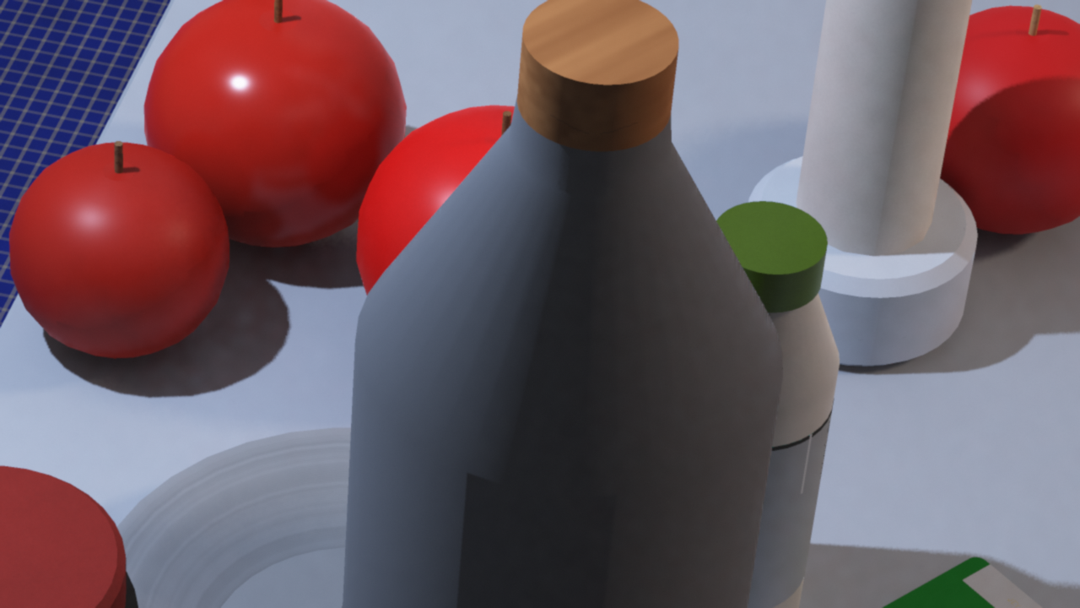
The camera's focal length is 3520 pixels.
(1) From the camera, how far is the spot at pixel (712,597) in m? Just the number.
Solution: 0.73
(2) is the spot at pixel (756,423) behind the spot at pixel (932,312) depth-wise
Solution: no
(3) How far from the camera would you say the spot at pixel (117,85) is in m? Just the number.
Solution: 2.36
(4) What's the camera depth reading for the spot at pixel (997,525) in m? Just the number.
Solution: 1.03
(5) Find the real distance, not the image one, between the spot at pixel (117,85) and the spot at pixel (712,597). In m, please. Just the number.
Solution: 1.68
